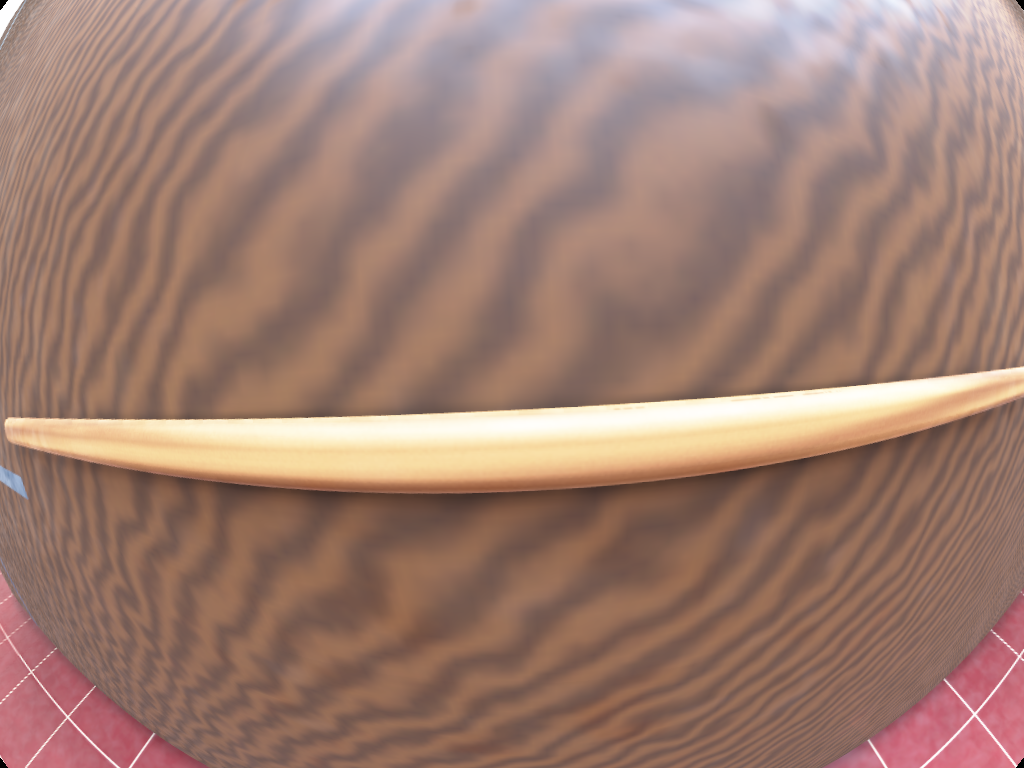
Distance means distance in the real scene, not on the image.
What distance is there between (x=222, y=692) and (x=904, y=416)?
53.1 centimetres

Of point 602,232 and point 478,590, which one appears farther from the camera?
point 478,590

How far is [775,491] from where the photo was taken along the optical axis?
137 mm

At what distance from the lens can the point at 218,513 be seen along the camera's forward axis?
0.477 feet

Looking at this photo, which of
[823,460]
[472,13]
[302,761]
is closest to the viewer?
[472,13]

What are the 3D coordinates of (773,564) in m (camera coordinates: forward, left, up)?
(0.145, -0.131, -0.090)

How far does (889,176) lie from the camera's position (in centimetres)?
10.5

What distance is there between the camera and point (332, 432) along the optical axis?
127mm

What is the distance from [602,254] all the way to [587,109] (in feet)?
0.182

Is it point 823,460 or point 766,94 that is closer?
point 766,94

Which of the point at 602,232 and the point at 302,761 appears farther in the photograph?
the point at 302,761

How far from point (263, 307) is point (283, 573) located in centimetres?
12.8

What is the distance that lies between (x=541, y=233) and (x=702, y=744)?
0.385m

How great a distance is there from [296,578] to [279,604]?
3.1 centimetres

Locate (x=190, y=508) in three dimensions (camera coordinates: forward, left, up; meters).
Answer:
(0.146, 0.173, -0.067)

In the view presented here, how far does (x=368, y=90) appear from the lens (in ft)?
0.355

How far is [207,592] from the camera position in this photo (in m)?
0.159

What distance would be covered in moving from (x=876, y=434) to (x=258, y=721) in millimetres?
504

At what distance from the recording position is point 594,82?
0.351 feet

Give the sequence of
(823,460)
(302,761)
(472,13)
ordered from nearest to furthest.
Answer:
(472,13) → (823,460) → (302,761)

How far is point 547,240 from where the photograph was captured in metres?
0.120

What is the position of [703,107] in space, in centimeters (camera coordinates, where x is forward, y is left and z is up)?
(10.7, -7.4, 10.6)

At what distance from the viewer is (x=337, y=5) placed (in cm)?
9.7
